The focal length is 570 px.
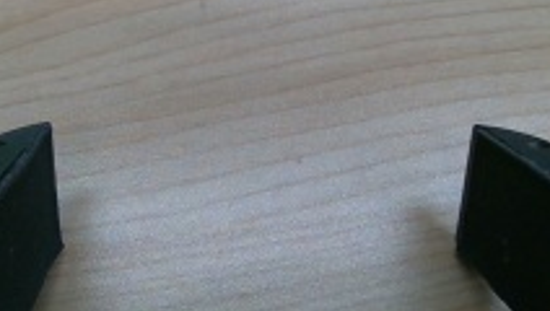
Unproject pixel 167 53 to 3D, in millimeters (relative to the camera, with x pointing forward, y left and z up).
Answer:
(120, 24, 22)

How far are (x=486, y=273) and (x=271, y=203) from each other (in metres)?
0.038

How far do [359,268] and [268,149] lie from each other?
0.093 ft

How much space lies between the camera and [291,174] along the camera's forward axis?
0.362 ft

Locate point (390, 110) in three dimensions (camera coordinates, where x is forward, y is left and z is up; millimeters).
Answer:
(119, -23, 10)

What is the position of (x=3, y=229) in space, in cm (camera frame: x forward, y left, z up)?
(6.9, 3.5, -1.0)

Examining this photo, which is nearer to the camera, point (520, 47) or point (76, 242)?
point (76, 242)

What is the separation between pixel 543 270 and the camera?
0.078m

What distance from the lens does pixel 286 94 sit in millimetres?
119

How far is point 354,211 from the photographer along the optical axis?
0.109 m

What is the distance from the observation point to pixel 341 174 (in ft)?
0.366

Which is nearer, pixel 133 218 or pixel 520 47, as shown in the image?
pixel 133 218

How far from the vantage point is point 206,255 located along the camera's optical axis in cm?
10.2

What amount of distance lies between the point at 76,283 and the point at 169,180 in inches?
1.00

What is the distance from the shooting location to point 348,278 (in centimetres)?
10.3

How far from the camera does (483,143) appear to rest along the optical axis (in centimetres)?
8.8

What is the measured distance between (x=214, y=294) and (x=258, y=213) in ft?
0.056

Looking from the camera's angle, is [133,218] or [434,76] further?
[434,76]

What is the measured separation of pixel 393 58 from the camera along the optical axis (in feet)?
0.412

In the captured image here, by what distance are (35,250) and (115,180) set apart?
2.9 cm

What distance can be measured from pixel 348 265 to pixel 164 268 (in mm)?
33
